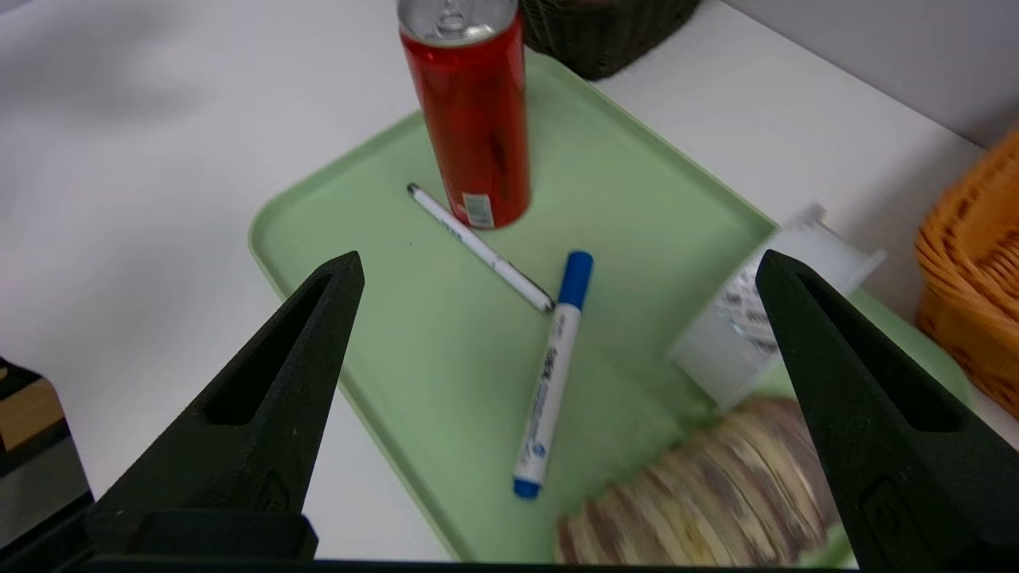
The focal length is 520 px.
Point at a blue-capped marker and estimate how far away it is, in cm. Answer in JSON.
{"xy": [532, 460], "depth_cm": 26.1}
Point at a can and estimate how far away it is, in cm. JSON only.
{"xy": [462, 34], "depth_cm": 22.2}
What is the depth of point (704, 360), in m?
0.249
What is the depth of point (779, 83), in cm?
39.9
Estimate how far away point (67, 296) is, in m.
0.348
